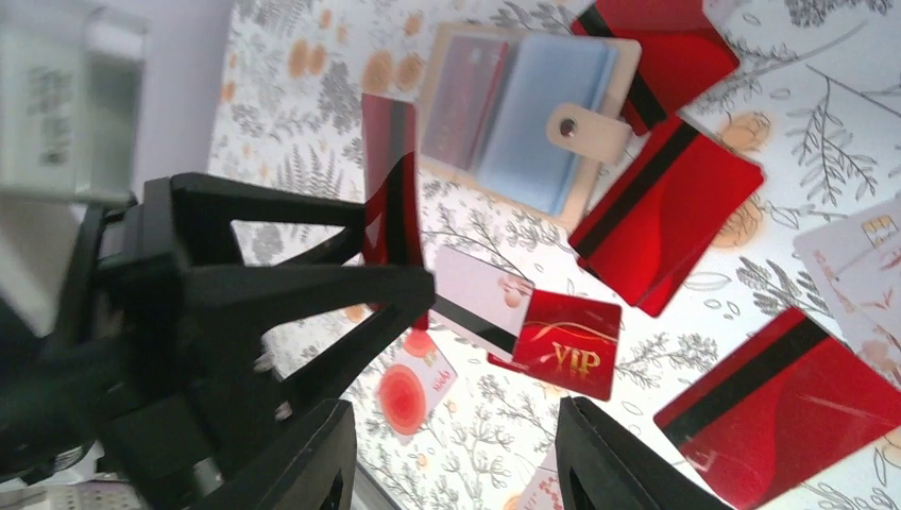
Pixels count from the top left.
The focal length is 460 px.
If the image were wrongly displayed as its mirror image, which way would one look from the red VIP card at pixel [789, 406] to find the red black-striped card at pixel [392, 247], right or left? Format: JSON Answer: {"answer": "right"}
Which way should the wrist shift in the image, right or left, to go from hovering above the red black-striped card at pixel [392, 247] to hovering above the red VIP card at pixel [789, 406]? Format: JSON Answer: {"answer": "right"}
